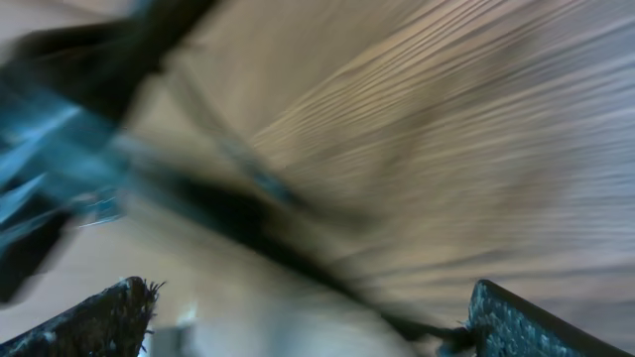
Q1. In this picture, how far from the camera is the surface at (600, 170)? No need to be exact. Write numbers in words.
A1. one hundred thirty-five millimetres

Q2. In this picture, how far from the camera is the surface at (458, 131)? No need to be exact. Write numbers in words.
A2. one hundred ninety-four millimetres

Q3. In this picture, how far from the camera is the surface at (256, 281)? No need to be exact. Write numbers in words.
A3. four hundred sixty millimetres

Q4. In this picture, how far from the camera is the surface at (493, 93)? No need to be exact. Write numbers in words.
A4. one hundred seventy-seven millimetres

